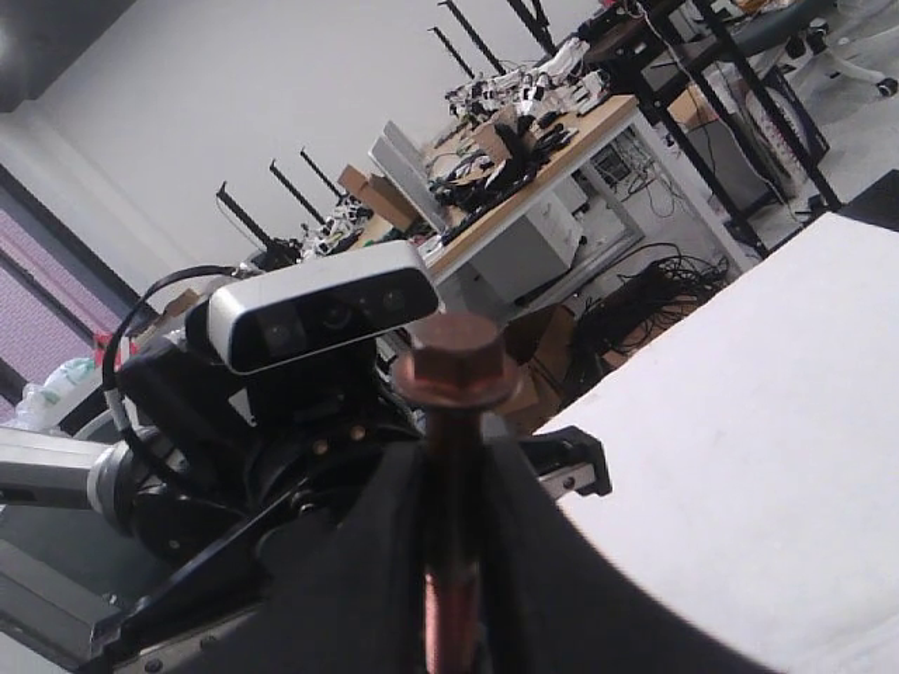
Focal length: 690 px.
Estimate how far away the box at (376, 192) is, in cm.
225.2
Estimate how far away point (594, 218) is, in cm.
357.4
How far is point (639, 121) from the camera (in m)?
1.76
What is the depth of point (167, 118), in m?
4.98
